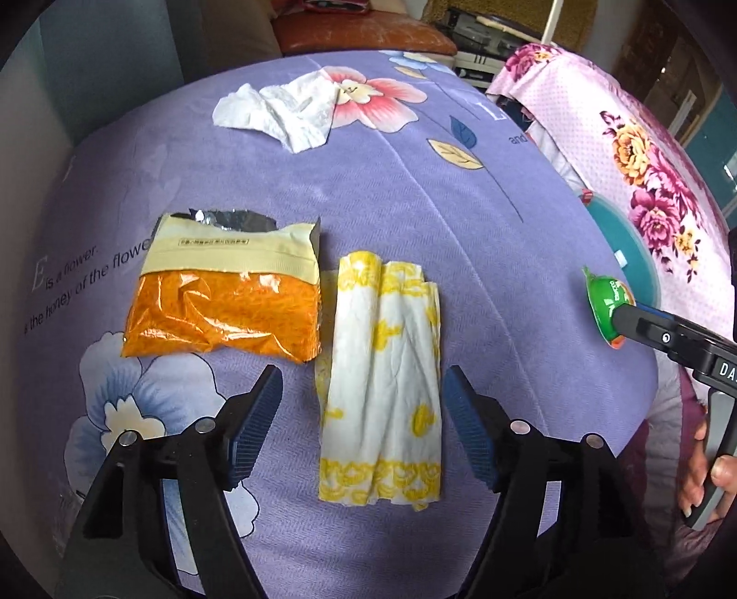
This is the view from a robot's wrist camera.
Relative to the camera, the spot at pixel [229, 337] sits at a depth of 5 inches.
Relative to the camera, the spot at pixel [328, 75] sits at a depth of 10 inches.
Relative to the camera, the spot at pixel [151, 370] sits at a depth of 5 inches.
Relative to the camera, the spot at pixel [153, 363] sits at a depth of 5 inches.
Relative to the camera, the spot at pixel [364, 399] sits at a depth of 5 inches.
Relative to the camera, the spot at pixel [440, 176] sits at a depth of 8 inches.
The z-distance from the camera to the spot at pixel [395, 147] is 8 inches.
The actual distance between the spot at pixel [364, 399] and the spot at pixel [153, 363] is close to 5 inches.
